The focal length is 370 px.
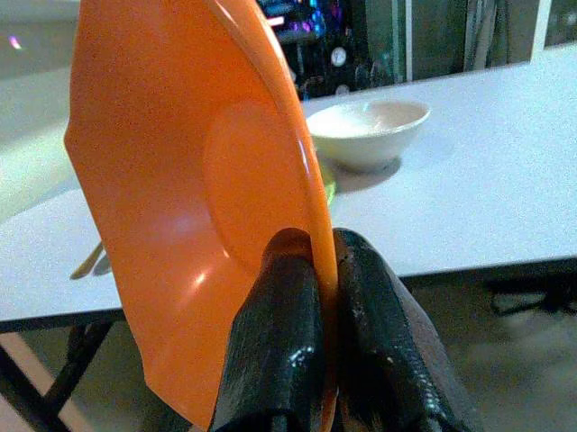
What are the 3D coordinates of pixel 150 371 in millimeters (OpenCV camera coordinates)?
(-69, 79, 181)

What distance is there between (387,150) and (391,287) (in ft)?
1.20

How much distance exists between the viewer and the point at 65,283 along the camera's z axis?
34.3cm

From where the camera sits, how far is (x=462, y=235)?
29.5cm

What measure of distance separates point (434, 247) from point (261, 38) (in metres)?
0.26

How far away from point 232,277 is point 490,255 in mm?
196

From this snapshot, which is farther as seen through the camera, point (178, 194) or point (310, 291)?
point (178, 194)

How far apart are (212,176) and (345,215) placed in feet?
0.69

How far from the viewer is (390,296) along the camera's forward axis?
0.207ft

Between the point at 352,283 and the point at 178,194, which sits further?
the point at 178,194

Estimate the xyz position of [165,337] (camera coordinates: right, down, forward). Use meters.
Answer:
(-0.062, 0.063, 0.185)

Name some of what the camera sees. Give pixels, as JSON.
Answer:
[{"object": "white bowl", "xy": [365, 130]}]

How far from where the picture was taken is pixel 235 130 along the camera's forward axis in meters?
0.14

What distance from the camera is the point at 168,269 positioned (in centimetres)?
18.9

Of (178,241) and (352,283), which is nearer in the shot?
(352,283)

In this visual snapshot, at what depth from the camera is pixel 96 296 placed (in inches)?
12.26

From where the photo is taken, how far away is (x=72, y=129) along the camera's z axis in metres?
0.18

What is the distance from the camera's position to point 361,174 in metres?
0.43
